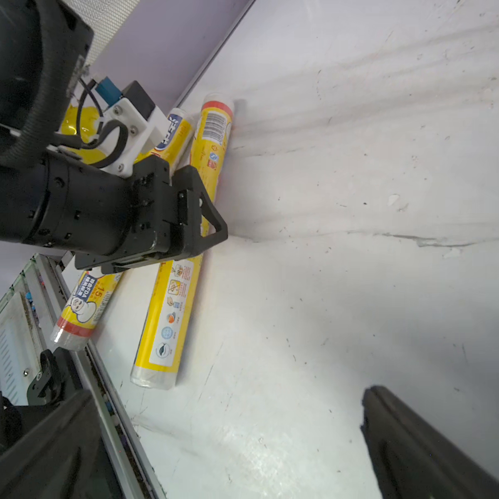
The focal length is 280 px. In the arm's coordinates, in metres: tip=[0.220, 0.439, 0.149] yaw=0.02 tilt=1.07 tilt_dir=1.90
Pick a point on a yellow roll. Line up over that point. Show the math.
Yellow roll: pixel (174, 302)
Where the gripper would land: (322, 412)
Error right in the picture ≈ -0.110 m
Error up in the picture ≈ 0.082 m
Picture right, in the arm's axes = (cos(yaw), sin(yaw)) = (cos(0.02), sin(0.02)) = (1.000, 0.020)
Picture up, in the arm's axes = (-sin(yaw), cos(yaw)) = (-0.020, 1.000)
Move = error right * picture right + error up * picture up = -0.110 * (1.000, 0.020) + 0.082 * (-0.020, 1.000) = (-0.112, 0.080) m
Goal = tip + move = (0.220, 0.439) + (-0.112, 0.080) = (0.108, 0.519) m
Length of the move = sqrt((-0.112)^2 + 0.080^2) = 0.138 m
Already lined up (within 0.02 m)? 0.138 >= 0.02, so no
